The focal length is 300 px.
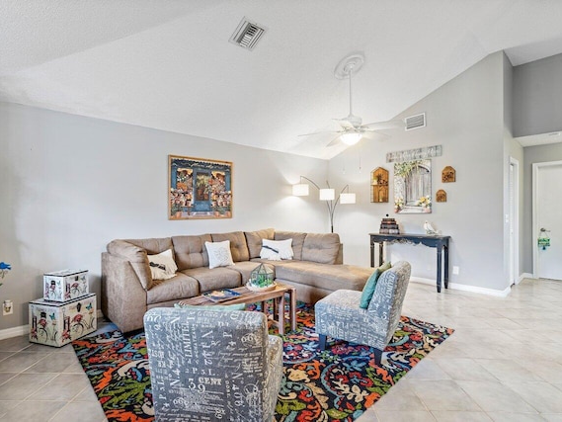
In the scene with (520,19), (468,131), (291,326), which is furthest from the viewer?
(468,131)

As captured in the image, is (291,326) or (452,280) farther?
(452,280)

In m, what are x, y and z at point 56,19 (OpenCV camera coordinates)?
(-1.68, -1.44, 2.14)

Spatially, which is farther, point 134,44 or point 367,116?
point 367,116

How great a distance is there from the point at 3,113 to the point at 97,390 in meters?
2.84

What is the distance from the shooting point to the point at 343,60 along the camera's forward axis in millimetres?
3750

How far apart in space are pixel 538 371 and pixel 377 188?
3715 millimetres

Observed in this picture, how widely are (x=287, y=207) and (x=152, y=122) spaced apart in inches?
117

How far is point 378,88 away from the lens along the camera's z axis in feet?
14.9

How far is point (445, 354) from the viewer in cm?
272

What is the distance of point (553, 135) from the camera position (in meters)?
4.76

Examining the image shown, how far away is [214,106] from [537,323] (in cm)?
466

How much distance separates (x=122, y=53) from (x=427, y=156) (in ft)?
15.4

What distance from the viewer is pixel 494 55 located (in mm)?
4478

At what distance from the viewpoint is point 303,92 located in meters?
4.15

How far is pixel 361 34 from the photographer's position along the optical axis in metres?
3.42

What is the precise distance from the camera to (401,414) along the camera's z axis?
1895mm

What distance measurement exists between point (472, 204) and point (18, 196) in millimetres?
5936

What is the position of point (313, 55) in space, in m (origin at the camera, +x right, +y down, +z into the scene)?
(0.38, -1.83, 3.50)

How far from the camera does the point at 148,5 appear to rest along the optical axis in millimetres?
2296

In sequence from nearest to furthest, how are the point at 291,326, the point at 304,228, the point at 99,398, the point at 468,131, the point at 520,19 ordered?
1. the point at 99,398
2. the point at 291,326
3. the point at 520,19
4. the point at 468,131
5. the point at 304,228

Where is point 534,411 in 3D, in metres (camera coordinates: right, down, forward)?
(1.62, 1.29, 1.97)

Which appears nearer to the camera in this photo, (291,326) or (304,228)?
(291,326)
